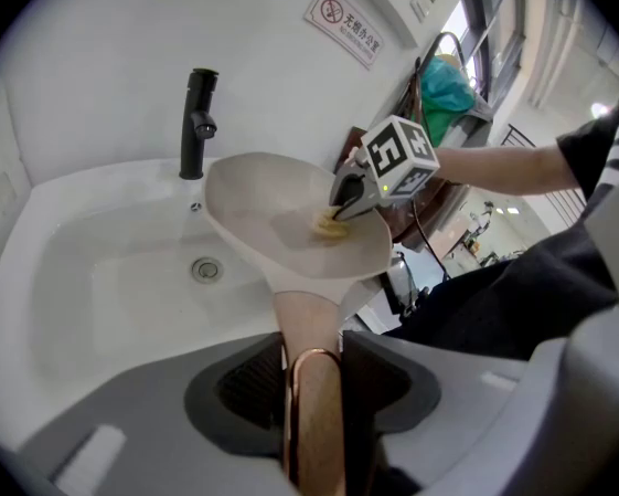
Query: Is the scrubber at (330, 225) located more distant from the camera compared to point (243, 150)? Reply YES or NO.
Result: NO
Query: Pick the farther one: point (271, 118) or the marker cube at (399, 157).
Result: point (271, 118)
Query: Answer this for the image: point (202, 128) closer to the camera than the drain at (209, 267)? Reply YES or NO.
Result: YES
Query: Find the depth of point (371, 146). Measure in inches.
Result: 7.8 in
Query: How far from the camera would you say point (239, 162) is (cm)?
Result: 26.9 cm
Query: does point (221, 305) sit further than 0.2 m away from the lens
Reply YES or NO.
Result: YES
